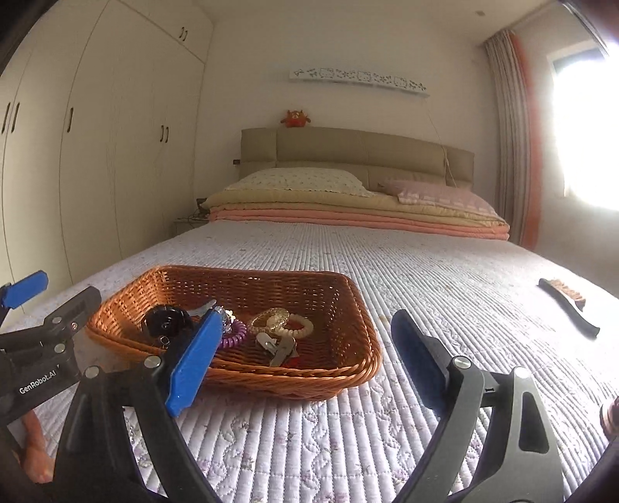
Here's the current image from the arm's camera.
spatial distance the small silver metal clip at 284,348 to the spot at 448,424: 0.6 feet
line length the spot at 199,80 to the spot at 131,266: 6.6 feet
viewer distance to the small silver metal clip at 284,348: 0.7 feet
